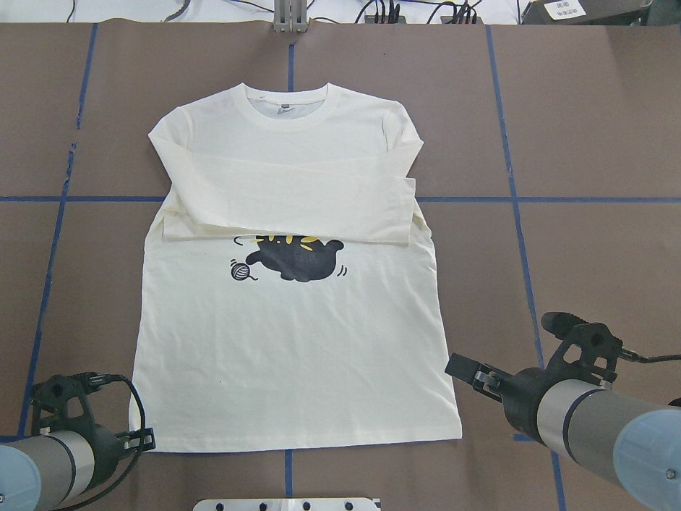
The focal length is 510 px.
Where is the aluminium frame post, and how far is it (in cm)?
(290, 16), 99.1 cm
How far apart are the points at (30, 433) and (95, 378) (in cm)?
26.5
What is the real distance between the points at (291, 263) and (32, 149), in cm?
52.9
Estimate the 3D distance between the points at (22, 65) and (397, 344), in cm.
89.5
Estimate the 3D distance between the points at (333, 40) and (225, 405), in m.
0.737
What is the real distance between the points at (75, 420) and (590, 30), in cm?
116.7
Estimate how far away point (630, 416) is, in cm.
40.3
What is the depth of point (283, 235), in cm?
86.9
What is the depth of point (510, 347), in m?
0.812
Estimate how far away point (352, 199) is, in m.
0.894
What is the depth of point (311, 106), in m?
0.965
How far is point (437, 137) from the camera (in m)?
0.943
